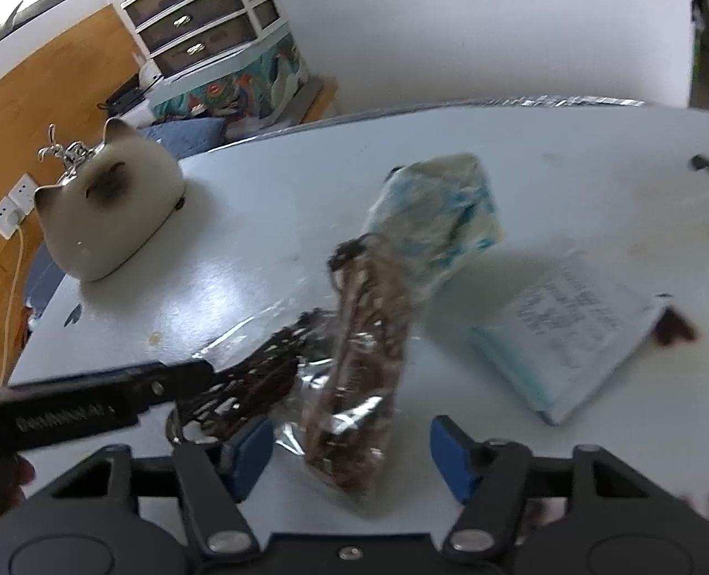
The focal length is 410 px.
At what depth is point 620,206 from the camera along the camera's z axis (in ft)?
0.767

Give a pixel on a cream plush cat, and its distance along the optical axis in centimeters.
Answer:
[118,214], 35.6 centimeters

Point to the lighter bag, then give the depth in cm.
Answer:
(368, 336), 15.9 cm

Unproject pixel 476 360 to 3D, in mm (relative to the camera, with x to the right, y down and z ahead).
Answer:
(62, 37, 203)

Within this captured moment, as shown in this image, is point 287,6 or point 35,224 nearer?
point 35,224

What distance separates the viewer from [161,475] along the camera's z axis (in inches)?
3.05

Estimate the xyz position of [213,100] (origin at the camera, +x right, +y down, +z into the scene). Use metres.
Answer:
(-0.348, -0.475, 0.917)

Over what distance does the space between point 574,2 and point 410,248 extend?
1078 millimetres

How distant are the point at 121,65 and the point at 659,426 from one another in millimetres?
1518

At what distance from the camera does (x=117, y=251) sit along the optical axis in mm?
371

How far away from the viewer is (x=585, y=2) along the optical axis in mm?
750

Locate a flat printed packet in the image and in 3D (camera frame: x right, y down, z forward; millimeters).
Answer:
(573,336), at (109, 23, 185)

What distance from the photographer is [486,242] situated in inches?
7.92

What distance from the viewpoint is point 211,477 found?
7.3 centimetres

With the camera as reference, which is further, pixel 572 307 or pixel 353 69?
pixel 353 69

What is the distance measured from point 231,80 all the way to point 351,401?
3.114ft

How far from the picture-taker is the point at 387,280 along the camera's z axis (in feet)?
0.537

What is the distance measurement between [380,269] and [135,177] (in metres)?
0.319

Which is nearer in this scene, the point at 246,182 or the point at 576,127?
the point at 576,127

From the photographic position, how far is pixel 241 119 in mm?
946

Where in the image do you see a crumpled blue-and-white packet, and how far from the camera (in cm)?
(440,214), 18.3 cm

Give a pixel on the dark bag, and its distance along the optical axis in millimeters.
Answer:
(257, 380), 213 millimeters
